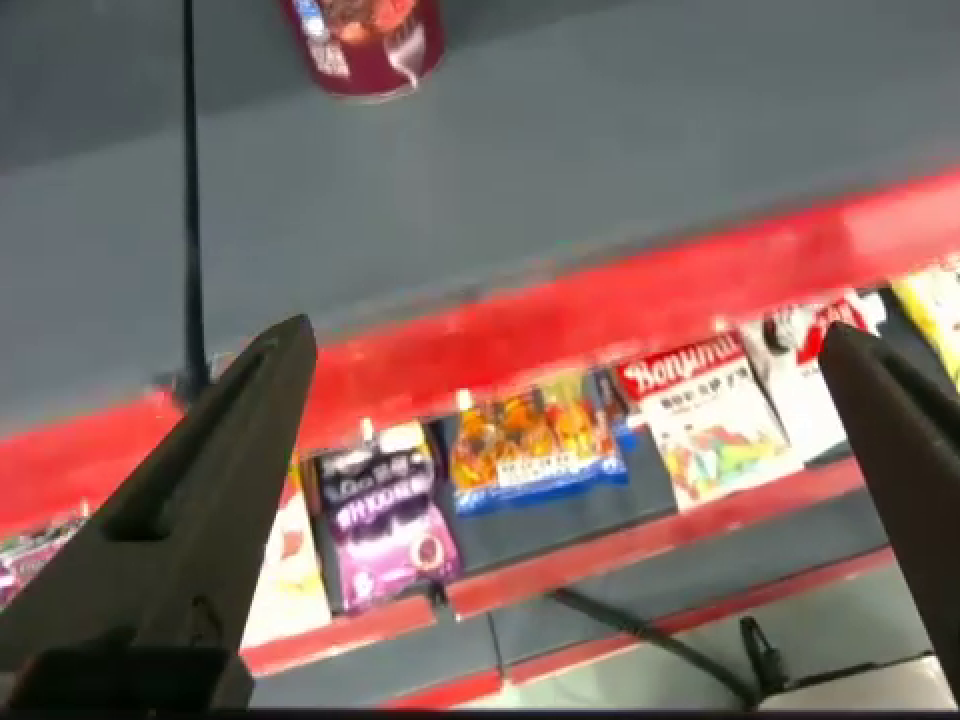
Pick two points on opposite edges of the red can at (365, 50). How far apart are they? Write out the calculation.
Physical size ≈ 5.9 cm
Edge pixels: (307, 50), (443, 50)
Apparent size = 443 − 307 = 136 px
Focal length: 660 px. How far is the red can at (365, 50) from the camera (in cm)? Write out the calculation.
Depth = focal length × physical size / apparent size = 660 × 5.9 / 136 = 28.6 cm
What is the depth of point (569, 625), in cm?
93.2
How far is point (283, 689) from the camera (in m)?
0.917
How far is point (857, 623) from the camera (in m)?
1.006
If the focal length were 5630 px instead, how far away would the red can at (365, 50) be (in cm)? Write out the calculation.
Depth = focal length × physical size / apparent size = 5630 × 5.9 / 136 = 244.2 cm
